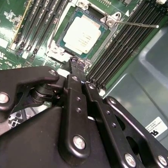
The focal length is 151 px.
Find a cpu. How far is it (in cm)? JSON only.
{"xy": [82, 35], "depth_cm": 20.7}
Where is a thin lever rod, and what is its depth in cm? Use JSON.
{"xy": [139, 24], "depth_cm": 15.7}
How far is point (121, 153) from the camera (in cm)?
6.8
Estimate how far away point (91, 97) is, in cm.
11.4
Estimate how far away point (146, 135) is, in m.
0.10
